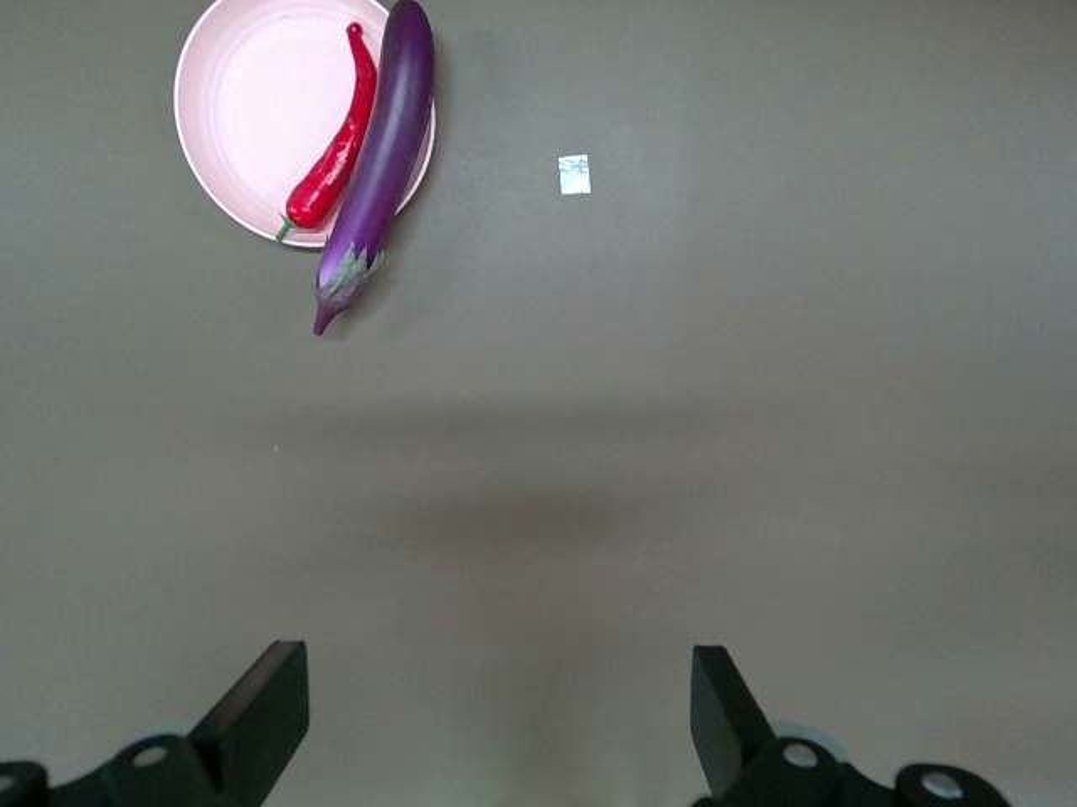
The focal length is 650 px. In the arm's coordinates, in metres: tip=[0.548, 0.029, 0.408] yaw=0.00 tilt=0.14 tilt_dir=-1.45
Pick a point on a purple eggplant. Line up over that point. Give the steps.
Purple eggplant: pixel (394, 133)
Spot straight below the gripper: (523, 373)
Offset right in the image ≈ -0.088 m
Offset up in the image ≈ 0.188 m
Image right, in the arm's axes = (cos(yaw), sin(yaw)) = (cos(0.00), sin(0.00)) = (1.000, 0.000)
Image up, in the arm's axes = (-sin(yaw), cos(yaw)) = (0.000, 1.000)
Move = offset right × image right + offset up × image up = -0.088 × (1.000, 0.000) + 0.188 × (0.000, 1.000) = (-0.088, 0.188) m
Goal = tip + move = (0.548, 0.029) + (-0.088, 0.188) = (0.460, 0.217) m
Length of the move = √((-0.088)² + 0.188²) = 0.208 m
Lined up already (within 0.02 m)? 0.208 ≥ 0.02, so no
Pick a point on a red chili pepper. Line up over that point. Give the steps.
Red chili pepper: pixel (320, 189)
Spot straight below the gripper: (523, 373)
Offset right in the image ≈ -0.152 m
Offset up in the image ≈ 0.153 m
Image right, in the arm's axes = (cos(yaw), sin(yaw)) = (cos(0.00), sin(0.00)) = (1.000, 0.000)
Image up, in the arm's axes = (-sin(yaw), cos(yaw)) = (0.000, 1.000)
Move = offset right × image right + offset up × image up = -0.152 × (1.000, 0.000) + 0.153 × (0.000, 1.000) = (-0.152, 0.153) m
Goal = tip + move = (0.548, 0.029) + (-0.152, 0.153) = (0.396, 0.182) m
Length of the move = √((-0.152)² + 0.153²) = 0.216 m
Lined up already (within 0.02 m)? 0.216 ≥ 0.02, so no
